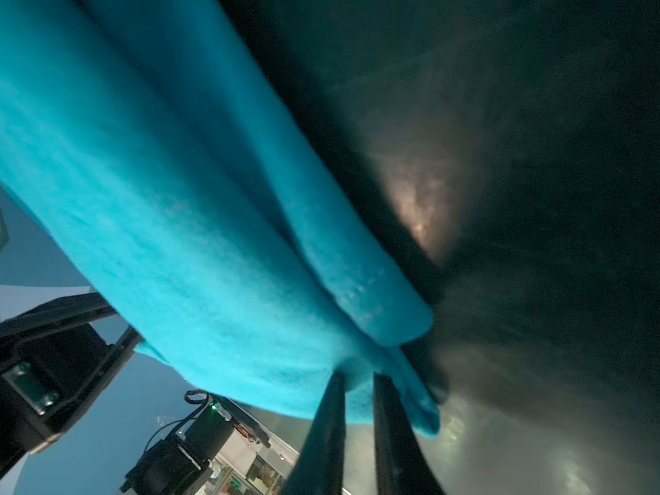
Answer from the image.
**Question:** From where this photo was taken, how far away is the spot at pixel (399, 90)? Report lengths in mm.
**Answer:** 42 mm

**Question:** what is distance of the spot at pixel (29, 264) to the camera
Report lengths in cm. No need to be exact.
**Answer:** 53 cm

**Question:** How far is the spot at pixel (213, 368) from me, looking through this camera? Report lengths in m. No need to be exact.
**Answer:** 0.13 m

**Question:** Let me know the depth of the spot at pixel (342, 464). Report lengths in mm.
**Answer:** 79 mm

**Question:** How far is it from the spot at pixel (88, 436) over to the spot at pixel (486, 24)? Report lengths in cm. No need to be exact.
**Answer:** 93 cm

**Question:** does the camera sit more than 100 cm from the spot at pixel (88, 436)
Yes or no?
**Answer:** No

